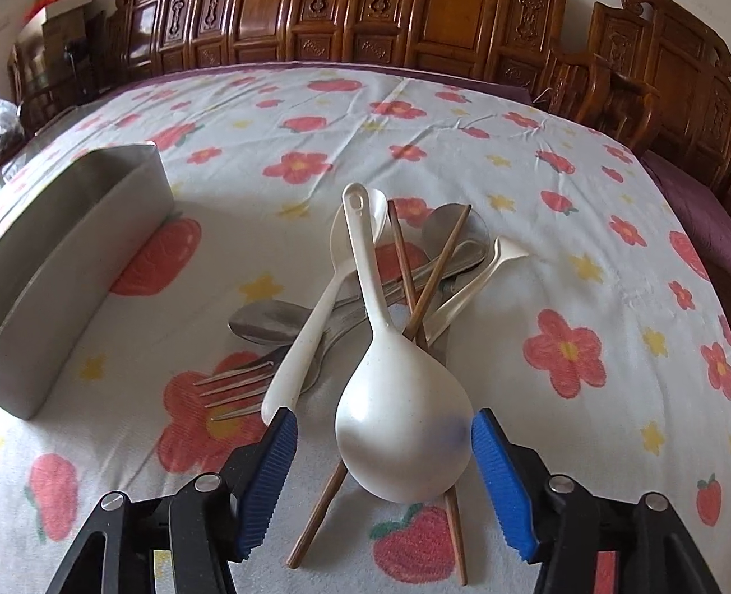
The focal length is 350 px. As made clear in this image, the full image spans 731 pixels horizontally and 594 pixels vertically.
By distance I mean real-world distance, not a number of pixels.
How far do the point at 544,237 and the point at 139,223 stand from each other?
0.290 meters

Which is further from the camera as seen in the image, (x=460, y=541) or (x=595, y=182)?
(x=595, y=182)

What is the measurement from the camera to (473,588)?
94 millimetres

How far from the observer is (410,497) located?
0.367ft

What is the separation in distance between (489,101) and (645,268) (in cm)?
35.6

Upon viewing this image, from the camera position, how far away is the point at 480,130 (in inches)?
13.88

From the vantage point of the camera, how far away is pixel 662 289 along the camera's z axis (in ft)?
0.682

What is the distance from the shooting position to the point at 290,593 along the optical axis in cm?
9.3

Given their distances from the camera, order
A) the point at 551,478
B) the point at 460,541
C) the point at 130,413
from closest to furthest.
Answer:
1. the point at 551,478
2. the point at 460,541
3. the point at 130,413

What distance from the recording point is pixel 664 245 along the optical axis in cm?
25.0

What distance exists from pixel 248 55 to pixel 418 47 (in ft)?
2.137

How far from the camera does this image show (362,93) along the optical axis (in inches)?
16.24

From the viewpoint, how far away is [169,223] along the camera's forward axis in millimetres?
226

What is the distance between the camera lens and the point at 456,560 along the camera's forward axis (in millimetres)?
102

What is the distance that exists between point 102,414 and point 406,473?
15.4cm

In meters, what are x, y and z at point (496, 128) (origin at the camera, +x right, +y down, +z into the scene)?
(0.155, -0.210, 0.365)

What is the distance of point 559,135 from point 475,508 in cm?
47.0

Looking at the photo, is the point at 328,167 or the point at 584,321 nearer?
the point at 584,321

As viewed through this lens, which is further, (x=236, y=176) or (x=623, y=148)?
(x=623, y=148)

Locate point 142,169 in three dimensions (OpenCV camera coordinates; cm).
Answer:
(-15.0, -8.9, 18.6)

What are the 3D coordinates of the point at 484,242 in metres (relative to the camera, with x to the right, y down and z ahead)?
(0.071, -0.034, 0.199)

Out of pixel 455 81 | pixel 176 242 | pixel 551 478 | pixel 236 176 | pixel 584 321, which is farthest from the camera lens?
pixel 455 81

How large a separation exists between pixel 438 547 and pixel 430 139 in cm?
33.8
